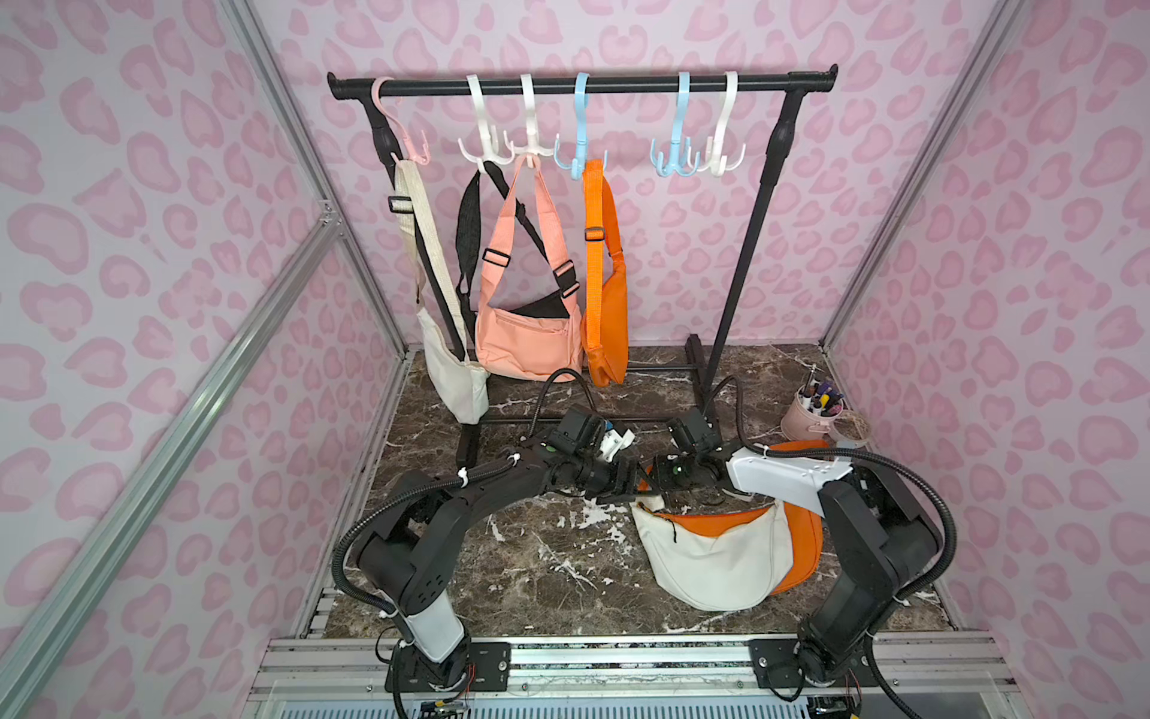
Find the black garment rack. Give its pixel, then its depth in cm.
(368, 90), 58.4 cm
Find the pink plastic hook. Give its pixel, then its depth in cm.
(375, 84), 58.0 cm
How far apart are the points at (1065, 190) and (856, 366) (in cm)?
56.5
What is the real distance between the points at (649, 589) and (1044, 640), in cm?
60.7
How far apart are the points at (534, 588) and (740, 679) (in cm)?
37.9
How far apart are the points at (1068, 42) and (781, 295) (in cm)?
60.5
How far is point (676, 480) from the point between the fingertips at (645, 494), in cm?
6.4
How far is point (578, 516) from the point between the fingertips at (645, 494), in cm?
17.1
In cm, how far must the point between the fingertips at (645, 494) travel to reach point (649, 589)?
17.6
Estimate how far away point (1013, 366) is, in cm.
73.6
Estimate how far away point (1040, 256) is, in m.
0.692
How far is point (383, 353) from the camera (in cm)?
121.1
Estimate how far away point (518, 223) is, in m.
0.754
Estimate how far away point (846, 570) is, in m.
0.511
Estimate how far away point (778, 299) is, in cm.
115.5
